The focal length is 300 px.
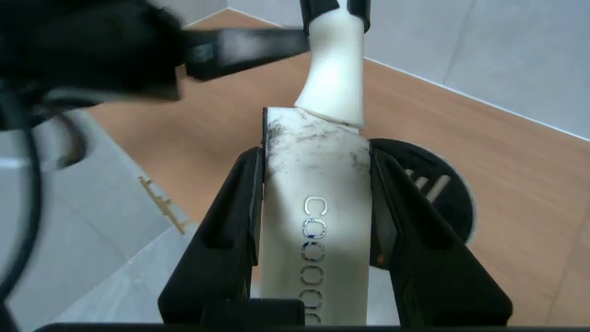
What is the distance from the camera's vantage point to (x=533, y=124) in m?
0.64

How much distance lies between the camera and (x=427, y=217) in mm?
94

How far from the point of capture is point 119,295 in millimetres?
1275

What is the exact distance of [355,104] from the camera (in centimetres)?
12.6

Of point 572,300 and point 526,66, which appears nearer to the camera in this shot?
point 572,300

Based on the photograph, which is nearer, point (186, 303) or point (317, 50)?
point (186, 303)

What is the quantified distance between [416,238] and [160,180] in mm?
583

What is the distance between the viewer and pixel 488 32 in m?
0.60

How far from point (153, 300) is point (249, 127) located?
96.7 cm

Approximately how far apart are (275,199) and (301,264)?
2.7 cm

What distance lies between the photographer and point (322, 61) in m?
0.12

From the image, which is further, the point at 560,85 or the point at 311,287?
the point at 560,85

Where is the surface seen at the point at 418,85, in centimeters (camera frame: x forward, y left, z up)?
(76.6, -31.9, 20.3)

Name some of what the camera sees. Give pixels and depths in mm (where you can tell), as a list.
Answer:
- holder (433, 199)
- spatula (319, 203): 121 mm

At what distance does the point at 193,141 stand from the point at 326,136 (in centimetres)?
59.1

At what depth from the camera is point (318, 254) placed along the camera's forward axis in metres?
0.12

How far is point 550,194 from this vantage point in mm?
529

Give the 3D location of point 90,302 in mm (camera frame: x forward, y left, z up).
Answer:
(1269, 851, -577)
